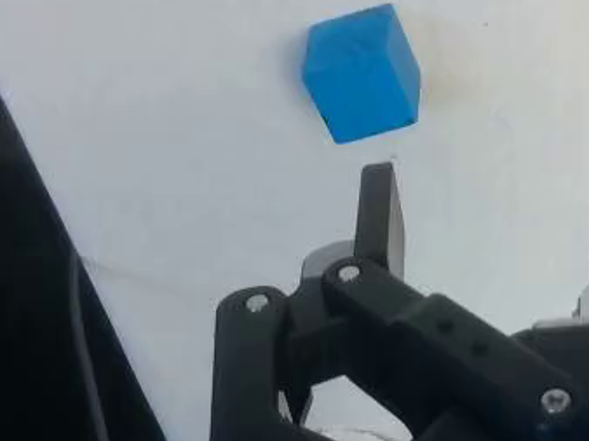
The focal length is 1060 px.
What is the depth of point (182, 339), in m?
0.799
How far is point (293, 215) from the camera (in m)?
0.703
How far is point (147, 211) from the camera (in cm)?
70.7
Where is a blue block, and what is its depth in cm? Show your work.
Pixel: (359, 74)
Opposite edges: (343, 15), (378, 133)
Span in the image = sqrt((378 - 343)^2 + (133 - 15)^2) = 123 px
True span: about 6.6 cm
Depth = focal length * true span / span in the image = 1060 * 6.6 / 123 = 56.9 cm
